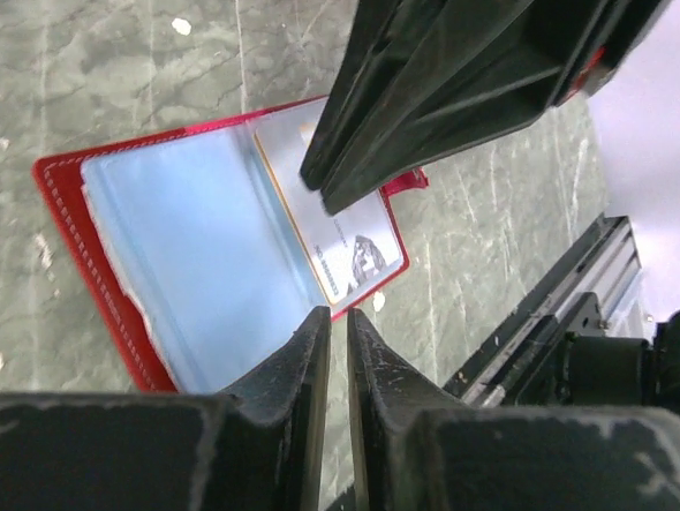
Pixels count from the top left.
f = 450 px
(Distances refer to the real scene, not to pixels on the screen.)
- line length the spot at x=46, y=232 to the spot at x=497, y=15: 15cm
- the spot at x=115, y=245 to the spot at x=208, y=51 straight line: 10cm
- sensor-to-spot at x=46, y=232 distance: 15cm
- camera-to-spot at x=208, y=51 distance: 19cm
- the spot at x=409, y=60 to the spot at x=93, y=61 straight line: 12cm
- the spot at x=115, y=245 distance from lens: 15cm
